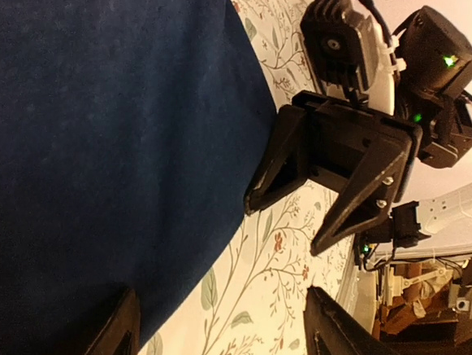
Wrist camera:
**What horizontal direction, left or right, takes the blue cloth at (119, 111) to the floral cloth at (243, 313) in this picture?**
right

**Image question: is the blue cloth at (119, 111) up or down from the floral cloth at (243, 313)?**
up

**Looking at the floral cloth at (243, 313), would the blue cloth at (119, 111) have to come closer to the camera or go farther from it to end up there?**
farther

